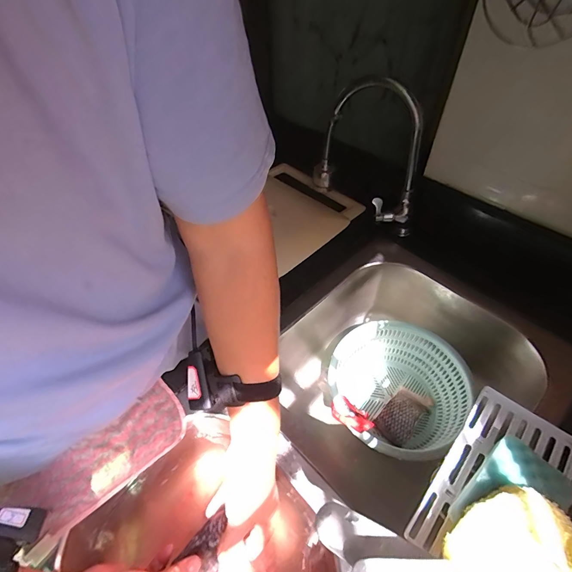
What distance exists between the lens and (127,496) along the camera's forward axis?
1.659 feet

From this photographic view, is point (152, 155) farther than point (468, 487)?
No

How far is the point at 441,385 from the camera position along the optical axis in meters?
0.692

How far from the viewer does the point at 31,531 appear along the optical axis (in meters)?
0.333

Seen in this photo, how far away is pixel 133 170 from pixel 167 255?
12.0 cm

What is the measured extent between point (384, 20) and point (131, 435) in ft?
2.742

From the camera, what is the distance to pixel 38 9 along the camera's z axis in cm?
16.1

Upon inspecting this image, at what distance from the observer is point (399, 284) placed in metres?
0.719

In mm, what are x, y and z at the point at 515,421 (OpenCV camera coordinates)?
(280, 165, 418)

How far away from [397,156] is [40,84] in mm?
662

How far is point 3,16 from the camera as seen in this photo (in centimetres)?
15.5

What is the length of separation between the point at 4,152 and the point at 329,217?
2.148 feet

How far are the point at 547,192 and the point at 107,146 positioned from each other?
64.5 centimetres

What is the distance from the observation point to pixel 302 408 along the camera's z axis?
685 millimetres

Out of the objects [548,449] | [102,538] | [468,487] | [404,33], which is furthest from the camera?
[404,33]

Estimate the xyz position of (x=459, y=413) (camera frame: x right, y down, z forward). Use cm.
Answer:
(31.5, 23.2, 62.3)

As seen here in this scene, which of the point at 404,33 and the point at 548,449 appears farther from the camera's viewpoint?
the point at 404,33

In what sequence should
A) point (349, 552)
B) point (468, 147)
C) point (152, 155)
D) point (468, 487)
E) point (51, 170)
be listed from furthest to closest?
point (468, 147)
point (468, 487)
point (349, 552)
point (152, 155)
point (51, 170)

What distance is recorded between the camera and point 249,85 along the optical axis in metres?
0.264

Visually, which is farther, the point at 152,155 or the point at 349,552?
the point at 349,552

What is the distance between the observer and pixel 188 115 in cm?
22.2

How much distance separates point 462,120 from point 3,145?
2.403 ft

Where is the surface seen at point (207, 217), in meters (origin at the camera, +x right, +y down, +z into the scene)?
(-0.063, -0.055, 0.273)
